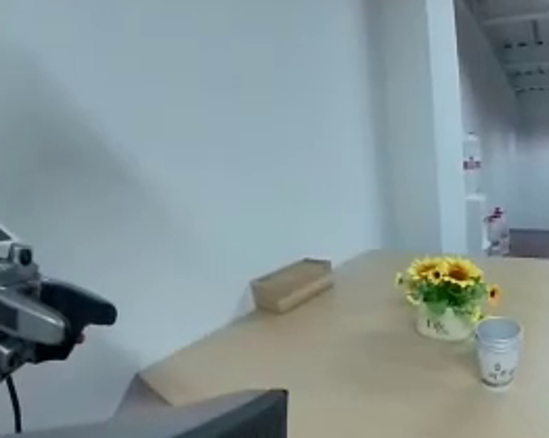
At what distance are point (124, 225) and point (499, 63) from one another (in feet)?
17.597

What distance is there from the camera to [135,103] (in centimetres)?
74.5

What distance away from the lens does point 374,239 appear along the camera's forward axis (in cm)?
140.8

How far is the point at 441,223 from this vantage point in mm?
1399

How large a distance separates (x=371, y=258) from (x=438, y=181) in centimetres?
54.2

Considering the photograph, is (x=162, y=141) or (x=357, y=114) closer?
(x=162, y=141)

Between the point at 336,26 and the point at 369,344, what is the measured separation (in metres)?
1.219

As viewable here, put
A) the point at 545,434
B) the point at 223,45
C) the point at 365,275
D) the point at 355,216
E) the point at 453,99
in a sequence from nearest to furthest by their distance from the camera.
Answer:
the point at 545,434, the point at 223,45, the point at 365,275, the point at 355,216, the point at 453,99

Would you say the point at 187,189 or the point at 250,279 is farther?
the point at 250,279

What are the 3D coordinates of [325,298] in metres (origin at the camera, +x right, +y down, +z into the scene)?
(0.144, 0.237, 0.928)

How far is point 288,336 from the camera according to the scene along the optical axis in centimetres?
75.0

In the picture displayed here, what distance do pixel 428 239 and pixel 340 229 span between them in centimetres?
54.7

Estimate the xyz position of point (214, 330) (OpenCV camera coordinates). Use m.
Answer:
(-0.171, 0.292, 0.869)

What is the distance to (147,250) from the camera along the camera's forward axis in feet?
2.528

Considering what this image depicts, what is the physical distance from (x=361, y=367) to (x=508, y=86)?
222.23 inches

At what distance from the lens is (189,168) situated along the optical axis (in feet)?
2.773

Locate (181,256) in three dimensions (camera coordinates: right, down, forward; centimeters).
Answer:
(-23.2, 9.0, 82.6)

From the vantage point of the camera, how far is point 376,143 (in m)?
1.423

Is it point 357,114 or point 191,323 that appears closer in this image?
point 191,323

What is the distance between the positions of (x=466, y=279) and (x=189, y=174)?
2.282ft

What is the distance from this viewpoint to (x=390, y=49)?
1.427m

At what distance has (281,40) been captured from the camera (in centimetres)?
103.0

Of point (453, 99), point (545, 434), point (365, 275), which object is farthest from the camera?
point (453, 99)
